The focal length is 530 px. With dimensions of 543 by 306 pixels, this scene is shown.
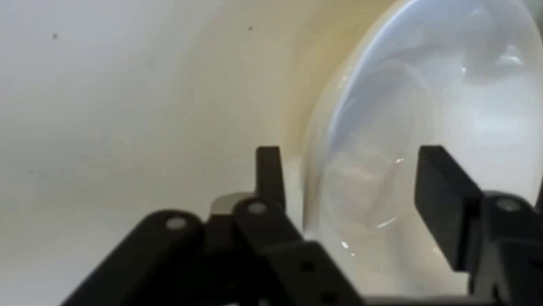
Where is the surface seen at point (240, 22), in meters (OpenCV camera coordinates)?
(-0.010, -0.040, 0.162)

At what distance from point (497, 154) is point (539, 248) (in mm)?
126

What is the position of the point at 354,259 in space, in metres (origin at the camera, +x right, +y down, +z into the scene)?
(0.031, 0.039, 0.204)

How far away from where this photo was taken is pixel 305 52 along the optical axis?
181mm

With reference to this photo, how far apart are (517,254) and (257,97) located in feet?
0.310

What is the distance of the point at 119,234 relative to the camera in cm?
15.4

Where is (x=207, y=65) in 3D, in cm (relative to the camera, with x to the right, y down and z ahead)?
(-1.9, -2.6, 15.8)

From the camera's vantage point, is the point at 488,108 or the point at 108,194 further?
the point at 488,108

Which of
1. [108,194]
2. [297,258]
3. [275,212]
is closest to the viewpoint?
[297,258]

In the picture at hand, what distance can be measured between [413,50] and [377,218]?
0.212 feet

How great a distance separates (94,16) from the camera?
13.4 cm

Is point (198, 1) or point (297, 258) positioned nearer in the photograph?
point (297, 258)

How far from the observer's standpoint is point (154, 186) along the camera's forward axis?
15.8cm

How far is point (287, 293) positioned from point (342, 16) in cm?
12.3

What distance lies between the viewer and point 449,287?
227 mm

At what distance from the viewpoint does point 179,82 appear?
0.154 m

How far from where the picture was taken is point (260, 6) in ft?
0.541

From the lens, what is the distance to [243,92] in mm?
169

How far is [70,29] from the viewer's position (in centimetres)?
13.1

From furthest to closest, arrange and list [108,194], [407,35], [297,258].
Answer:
1. [407,35]
2. [108,194]
3. [297,258]

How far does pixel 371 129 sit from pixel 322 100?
23 mm

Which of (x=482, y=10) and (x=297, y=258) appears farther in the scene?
(x=482, y=10)

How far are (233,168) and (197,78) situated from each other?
33 millimetres
